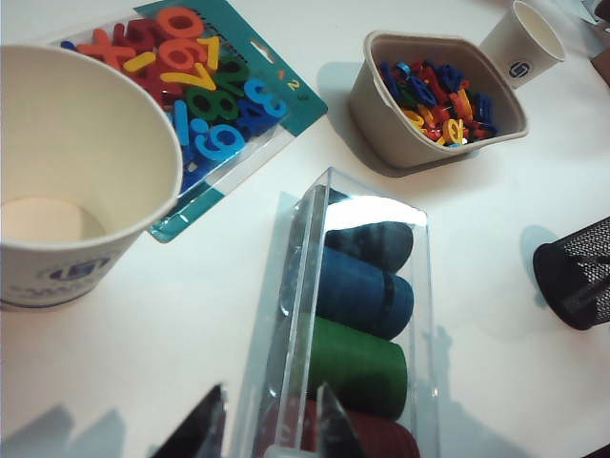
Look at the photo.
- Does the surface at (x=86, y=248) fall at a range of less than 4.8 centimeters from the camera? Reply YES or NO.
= NO
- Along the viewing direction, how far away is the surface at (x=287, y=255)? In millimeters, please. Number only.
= 254
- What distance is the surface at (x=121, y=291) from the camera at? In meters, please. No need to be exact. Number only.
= 0.20
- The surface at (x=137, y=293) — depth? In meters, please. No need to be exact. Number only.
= 0.20
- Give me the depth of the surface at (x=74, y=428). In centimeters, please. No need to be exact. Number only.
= 17
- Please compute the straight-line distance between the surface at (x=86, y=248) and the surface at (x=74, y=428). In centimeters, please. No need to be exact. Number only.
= 9
